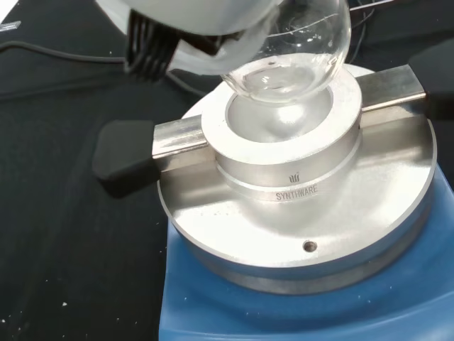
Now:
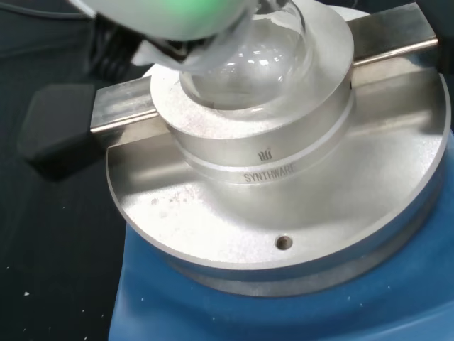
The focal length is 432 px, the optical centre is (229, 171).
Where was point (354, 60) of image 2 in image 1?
[362, 107]
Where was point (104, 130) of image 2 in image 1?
[163, 157]
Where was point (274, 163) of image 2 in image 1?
[301, 185]
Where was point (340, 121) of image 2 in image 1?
[352, 154]
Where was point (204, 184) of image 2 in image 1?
[242, 202]
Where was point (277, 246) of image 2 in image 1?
[305, 249]
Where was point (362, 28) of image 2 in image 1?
[367, 83]
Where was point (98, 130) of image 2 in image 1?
[159, 157]
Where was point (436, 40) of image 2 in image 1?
[424, 94]
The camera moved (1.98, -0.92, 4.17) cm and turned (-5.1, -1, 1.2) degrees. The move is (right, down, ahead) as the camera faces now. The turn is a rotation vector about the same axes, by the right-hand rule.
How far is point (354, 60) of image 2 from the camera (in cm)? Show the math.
Same point in image 1: (362, 107)
Lens distortion: small
Corrected for the turn = (362, 107) rotated by (5.1, 1, -1.2) degrees = (371, 64)
Parallax in x = 371 - 354 = 17 px
Pixels from centre = 371 - 229 = 142 px
Depth = (focal length * move right - pixels from centre * move ahead) / parallax = (432 * 1.98 - 142 * 4.17) / 17 = (855.36 - 592.14) / 17 = 263.22 / 17 = 15.5 cm
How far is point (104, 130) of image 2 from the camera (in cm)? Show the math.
Same point in image 1: (163, 157)
Lens distortion: small
Corrected for the turn = (163, 157) rotated by (5.1, 1, -1.2) degrees = (170, 120)
Parallax in x = 170 - 104 = 66 px
Pixels from centre = 170 - 229 = -59 px
Depth = (focal length * move right - pixels from centre * move ahead) / parallax = (432 * 1.98 - (-59) * 4.17) / 66 = (855.36 - (-246.03)) / 66 = 1101.39 / 66 = 16.7 cm
